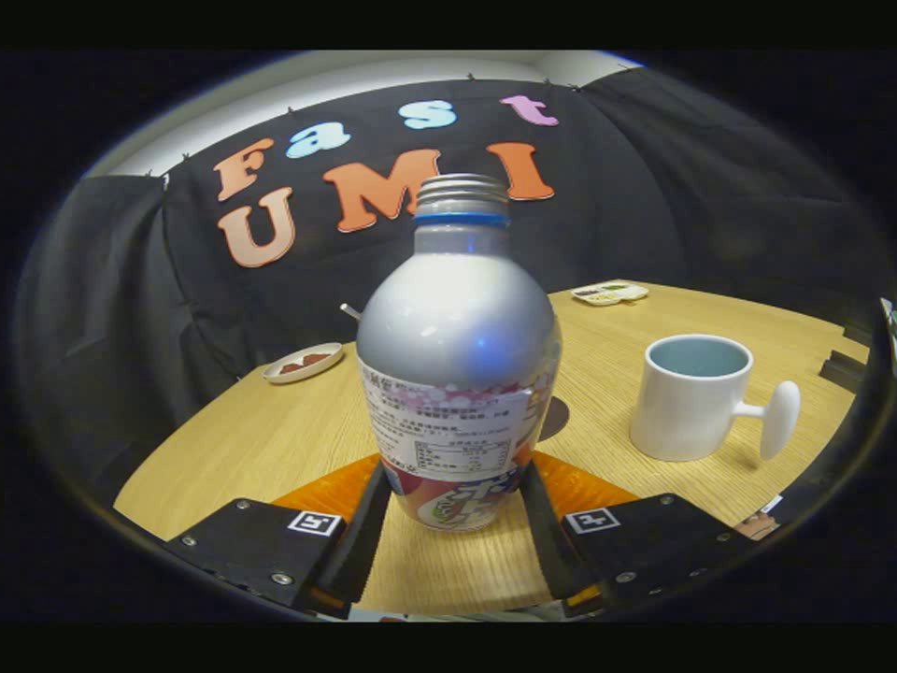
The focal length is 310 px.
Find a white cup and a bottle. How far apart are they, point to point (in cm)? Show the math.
White cup: pixel (697, 363), depth ≈ 16.0 cm
Bottle: pixel (461, 337), depth ≈ 7.4 cm
Gap across the image ≈ 17.3 cm
Depth gap = 16.0 − 7.4 = 8.6 cm
Distance = √(gap across the image² + depth gap²) = √(17.3² + 8.6²) = 19.3 cm
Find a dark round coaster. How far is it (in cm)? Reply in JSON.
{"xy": [556, 412], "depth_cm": 23.9}
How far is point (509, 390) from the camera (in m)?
0.079
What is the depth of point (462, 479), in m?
0.096
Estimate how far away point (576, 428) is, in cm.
21.1
